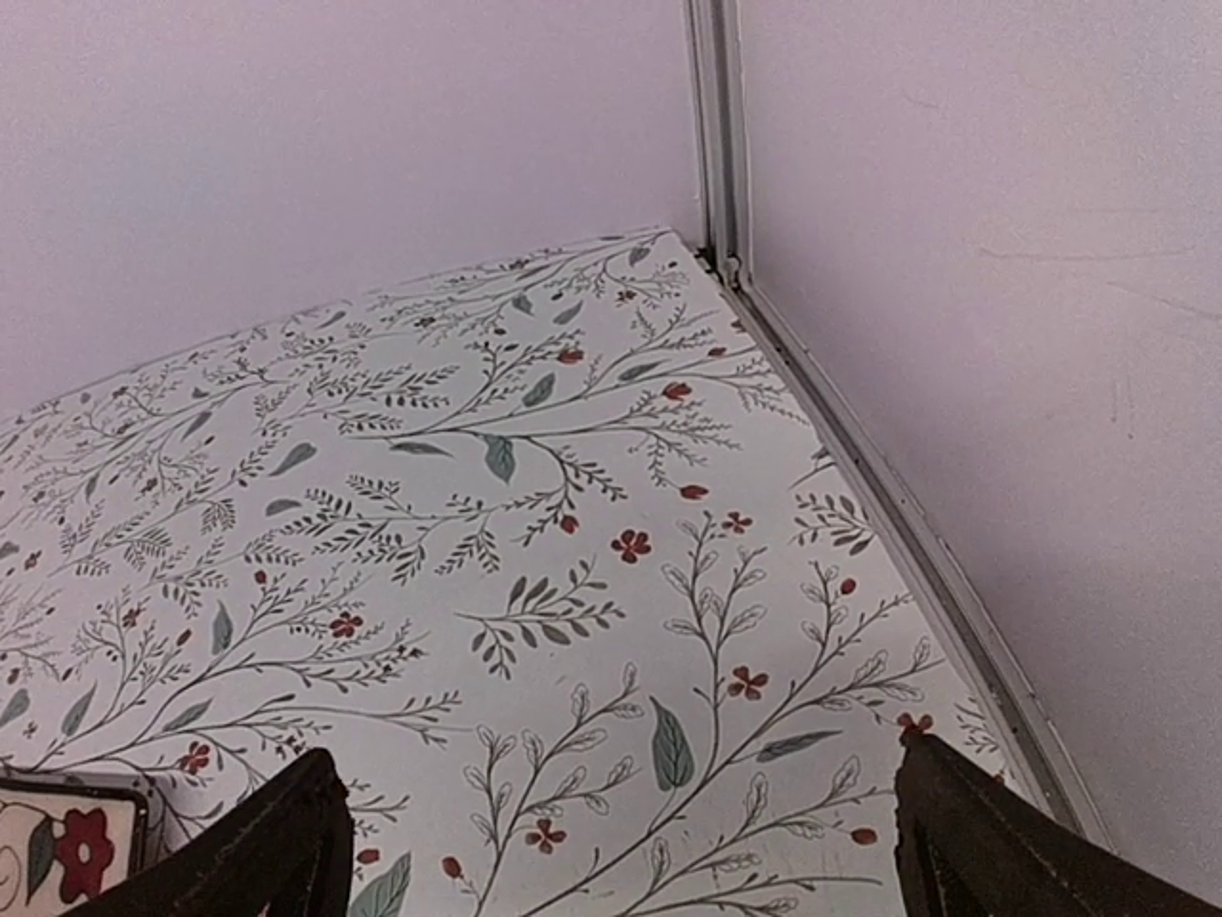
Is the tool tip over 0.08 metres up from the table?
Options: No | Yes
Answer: Yes
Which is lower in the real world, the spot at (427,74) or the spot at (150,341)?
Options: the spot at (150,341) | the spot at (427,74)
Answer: the spot at (150,341)
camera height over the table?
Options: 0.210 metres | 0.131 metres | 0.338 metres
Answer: 0.210 metres
